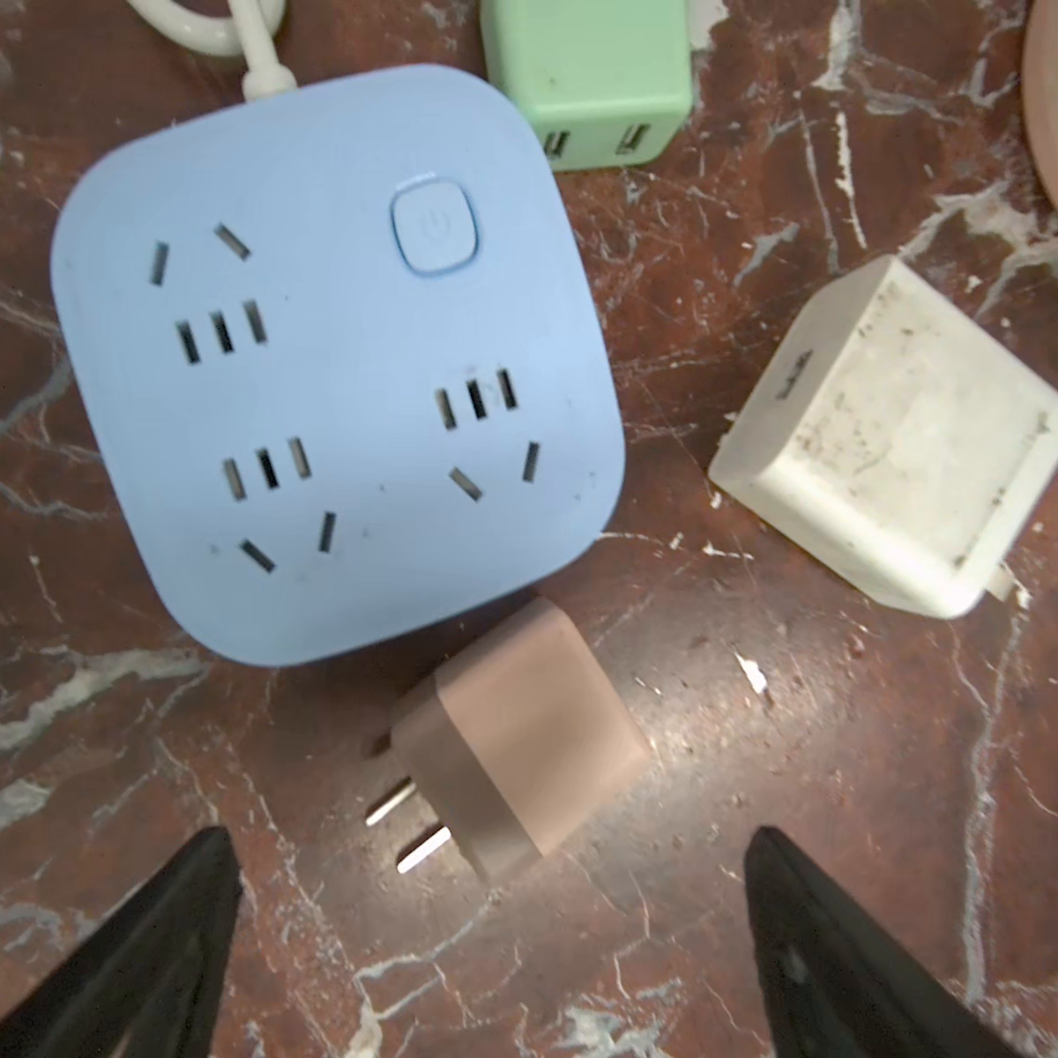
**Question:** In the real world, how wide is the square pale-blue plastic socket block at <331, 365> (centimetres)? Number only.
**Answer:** 9.8

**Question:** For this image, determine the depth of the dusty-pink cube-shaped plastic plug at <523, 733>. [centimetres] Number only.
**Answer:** 12.7

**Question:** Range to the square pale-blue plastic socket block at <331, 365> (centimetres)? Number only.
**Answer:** 11.4

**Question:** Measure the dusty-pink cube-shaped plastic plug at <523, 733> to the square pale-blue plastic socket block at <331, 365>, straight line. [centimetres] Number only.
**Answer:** 8.1

